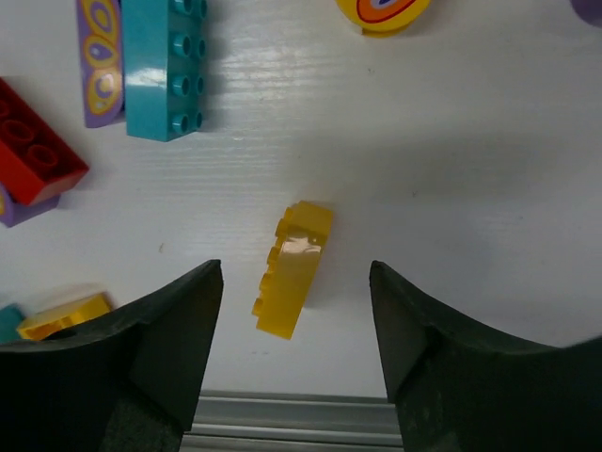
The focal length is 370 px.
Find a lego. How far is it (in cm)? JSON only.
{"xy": [304, 226], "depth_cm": 16.9}
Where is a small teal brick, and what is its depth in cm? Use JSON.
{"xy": [11, 317], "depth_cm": 24.6}
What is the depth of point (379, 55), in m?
0.16
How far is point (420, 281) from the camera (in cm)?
20.1
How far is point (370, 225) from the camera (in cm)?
19.3
